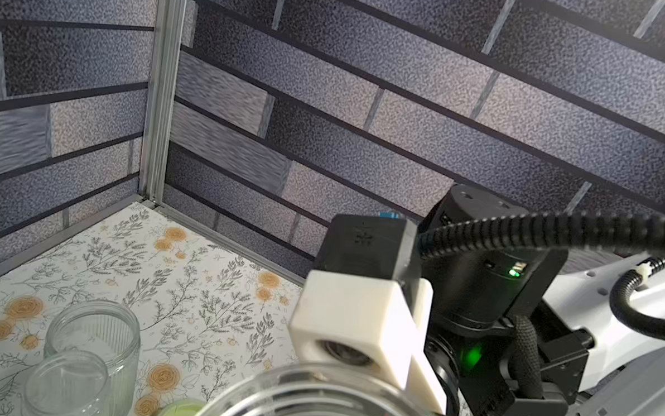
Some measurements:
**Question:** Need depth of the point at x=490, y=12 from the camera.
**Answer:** Somewhere near 0.558m.

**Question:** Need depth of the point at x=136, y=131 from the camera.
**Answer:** Somewhere near 0.728m.

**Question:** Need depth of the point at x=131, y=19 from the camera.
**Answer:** Somewhere near 0.611m.

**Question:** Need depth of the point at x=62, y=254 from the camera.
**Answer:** Somewhere near 0.560m.

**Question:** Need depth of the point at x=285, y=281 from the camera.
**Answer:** Somewhere near 0.706m.

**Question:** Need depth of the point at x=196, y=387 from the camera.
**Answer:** Somewhere near 0.468m.

